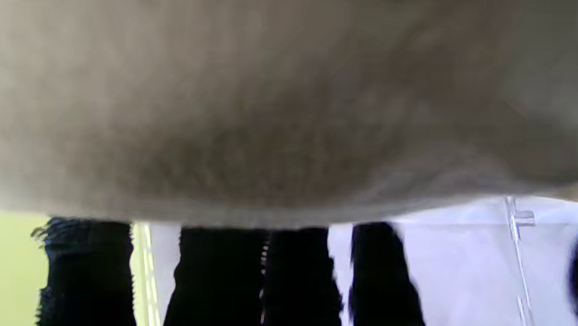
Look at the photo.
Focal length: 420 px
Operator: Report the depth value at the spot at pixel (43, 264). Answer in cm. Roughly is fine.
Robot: 21
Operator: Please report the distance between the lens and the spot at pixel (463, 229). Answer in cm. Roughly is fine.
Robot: 76
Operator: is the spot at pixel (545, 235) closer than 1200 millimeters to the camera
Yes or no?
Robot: yes
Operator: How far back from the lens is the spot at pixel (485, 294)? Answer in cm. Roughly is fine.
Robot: 73
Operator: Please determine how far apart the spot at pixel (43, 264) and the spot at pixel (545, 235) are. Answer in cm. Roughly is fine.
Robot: 93
